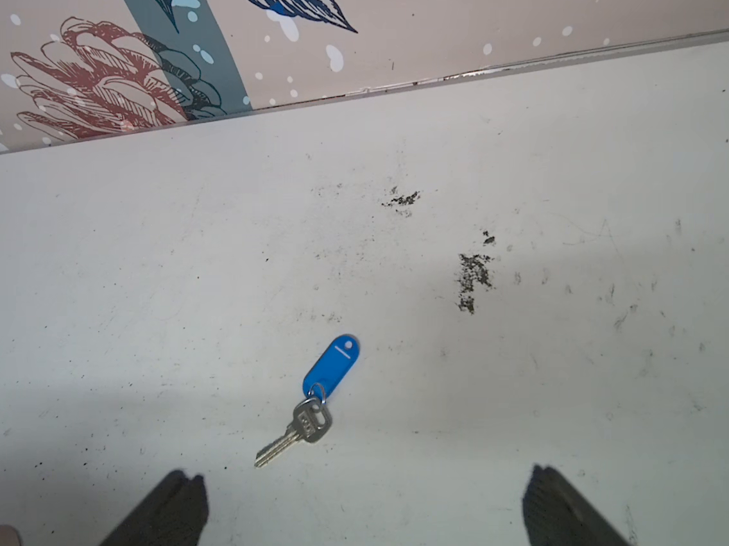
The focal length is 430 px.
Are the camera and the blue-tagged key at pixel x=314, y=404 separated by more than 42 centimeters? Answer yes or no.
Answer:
No.
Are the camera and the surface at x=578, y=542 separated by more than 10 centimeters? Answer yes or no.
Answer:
No.
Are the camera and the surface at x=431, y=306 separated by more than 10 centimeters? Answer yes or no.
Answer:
Yes.
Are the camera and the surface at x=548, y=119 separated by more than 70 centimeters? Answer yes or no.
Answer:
No.
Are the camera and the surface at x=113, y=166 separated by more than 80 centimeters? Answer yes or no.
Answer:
No.
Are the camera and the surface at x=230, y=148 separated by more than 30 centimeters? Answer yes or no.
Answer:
Yes.
